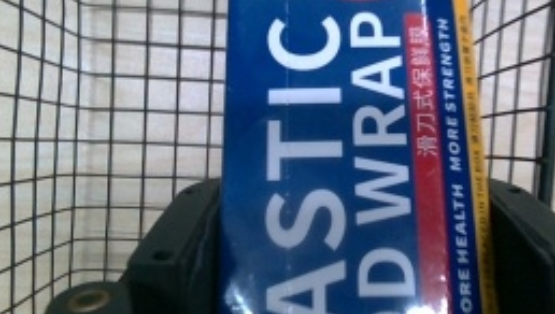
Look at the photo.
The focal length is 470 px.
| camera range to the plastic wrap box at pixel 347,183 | 0.078 m. |
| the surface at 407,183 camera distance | 0.077 m. |
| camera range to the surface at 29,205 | 0.183 m. |
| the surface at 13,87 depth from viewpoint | 0.185 m. |
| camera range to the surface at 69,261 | 0.186 m. |
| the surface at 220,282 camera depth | 0.076 m. |
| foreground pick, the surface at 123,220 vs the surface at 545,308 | The surface at 545,308. |
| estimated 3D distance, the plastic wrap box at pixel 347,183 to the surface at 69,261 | 0.147 m. |
